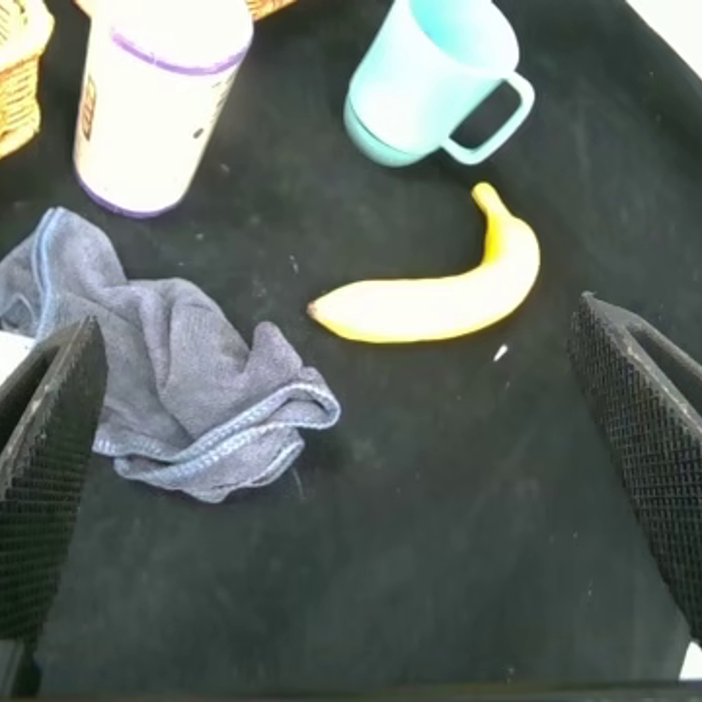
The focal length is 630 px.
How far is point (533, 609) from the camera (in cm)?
33.3
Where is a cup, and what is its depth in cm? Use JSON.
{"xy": [412, 119], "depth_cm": 38.1}
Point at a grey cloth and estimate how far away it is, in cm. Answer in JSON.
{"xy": [213, 398], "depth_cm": 25.6}
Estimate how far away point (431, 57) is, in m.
0.342
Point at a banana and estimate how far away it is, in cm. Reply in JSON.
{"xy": [435, 309], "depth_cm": 35.7}
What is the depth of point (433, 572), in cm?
31.8
